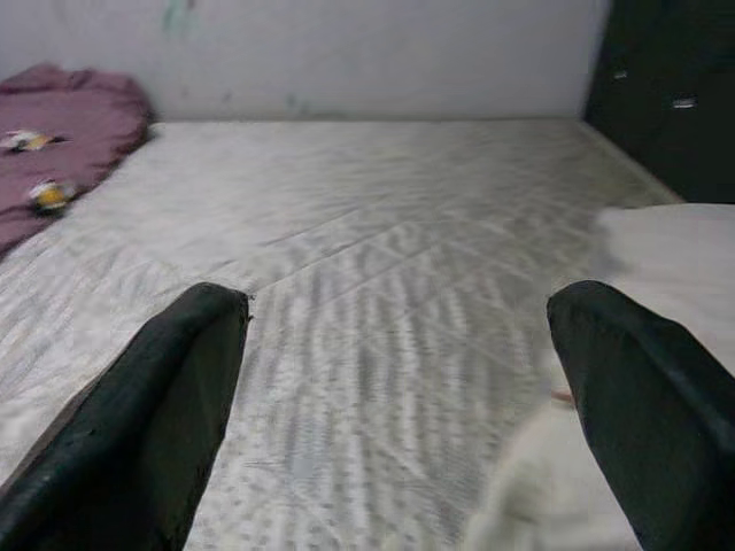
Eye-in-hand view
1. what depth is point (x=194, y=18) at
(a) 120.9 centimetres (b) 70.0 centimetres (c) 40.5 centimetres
a
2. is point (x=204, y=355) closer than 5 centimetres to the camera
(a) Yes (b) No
b
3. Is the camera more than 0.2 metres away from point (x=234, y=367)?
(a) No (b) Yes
a
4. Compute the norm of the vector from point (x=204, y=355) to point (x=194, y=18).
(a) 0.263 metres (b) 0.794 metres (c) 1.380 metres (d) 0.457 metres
c
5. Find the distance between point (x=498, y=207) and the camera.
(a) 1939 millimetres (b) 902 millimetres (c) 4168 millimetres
b
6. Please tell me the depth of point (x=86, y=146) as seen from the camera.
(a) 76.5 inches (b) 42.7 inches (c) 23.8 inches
b
